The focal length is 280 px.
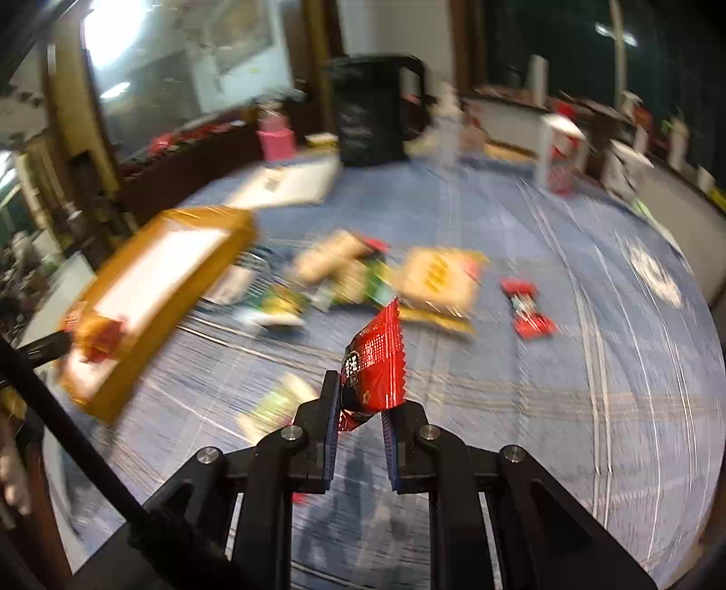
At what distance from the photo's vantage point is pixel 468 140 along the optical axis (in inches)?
16.94

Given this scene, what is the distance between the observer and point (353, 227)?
13.64 inches

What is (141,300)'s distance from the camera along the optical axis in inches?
11.45

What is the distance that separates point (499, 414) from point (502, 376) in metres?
0.03

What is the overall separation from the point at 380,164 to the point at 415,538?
22.05 inches

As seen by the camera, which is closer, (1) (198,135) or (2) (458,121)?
(2) (458,121)

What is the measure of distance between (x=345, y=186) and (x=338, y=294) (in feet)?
0.92

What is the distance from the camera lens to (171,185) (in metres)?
1.06

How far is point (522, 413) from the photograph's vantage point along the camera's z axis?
0.541 feet

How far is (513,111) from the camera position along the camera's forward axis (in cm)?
104.1

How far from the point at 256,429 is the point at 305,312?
0.12m

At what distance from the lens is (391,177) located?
1.497 feet

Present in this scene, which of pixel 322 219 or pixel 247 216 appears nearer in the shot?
pixel 247 216

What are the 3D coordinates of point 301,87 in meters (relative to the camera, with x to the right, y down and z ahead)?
(-0.357, -1.340, 1.293)

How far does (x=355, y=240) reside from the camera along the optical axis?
10.54 inches

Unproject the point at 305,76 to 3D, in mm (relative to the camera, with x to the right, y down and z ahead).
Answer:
(-333, -1398, 1246)

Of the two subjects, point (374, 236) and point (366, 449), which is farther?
point (374, 236)

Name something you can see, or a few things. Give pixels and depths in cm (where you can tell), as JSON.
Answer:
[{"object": "blue checked tablecloth", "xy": [567, 363], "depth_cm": 18.4}, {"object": "red crimped-edge packet", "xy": [377, 363]}]
